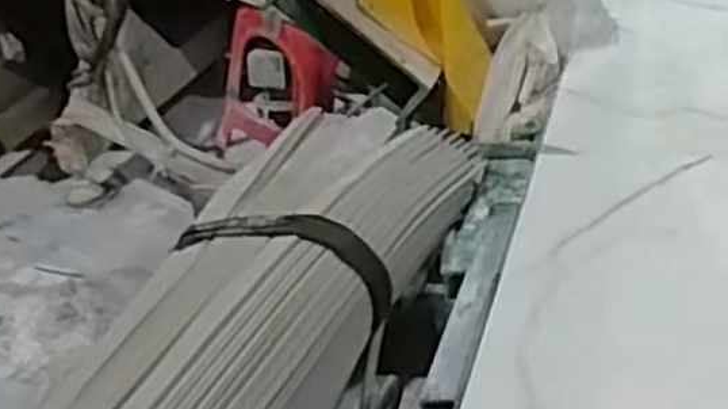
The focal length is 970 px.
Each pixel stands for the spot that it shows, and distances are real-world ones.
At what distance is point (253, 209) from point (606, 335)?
56.4cm

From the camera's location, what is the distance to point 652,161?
1.246 metres

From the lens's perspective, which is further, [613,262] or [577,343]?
[613,262]

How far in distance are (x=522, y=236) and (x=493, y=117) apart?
0.541 meters

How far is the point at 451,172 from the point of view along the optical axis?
141.0 cm

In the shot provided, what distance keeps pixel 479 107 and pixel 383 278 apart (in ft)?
1.657

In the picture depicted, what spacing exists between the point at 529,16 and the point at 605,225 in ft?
2.042

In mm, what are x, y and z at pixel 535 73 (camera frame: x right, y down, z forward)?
(291, -221, 1615)

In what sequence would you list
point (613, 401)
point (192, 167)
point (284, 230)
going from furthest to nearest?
point (192, 167) > point (284, 230) > point (613, 401)

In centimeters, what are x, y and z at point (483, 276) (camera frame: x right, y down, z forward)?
(13.4, 7.9, 108.4)

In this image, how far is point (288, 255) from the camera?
1.207 m

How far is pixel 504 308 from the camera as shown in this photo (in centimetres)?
101.5

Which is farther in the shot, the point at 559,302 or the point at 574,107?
the point at 574,107

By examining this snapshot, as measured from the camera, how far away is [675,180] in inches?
46.67

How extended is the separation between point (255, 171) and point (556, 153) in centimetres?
44.9

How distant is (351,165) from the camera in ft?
4.524

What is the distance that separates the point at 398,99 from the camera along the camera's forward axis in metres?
1.699

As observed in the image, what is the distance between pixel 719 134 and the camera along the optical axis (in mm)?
1292

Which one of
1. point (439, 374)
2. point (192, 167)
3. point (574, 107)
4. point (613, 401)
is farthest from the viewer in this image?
point (192, 167)

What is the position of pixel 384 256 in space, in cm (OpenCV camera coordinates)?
(2.9, 6.4, 125.0)

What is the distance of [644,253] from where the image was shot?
105.7 centimetres

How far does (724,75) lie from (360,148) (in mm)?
593

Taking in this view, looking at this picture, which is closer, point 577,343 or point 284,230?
point 577,343
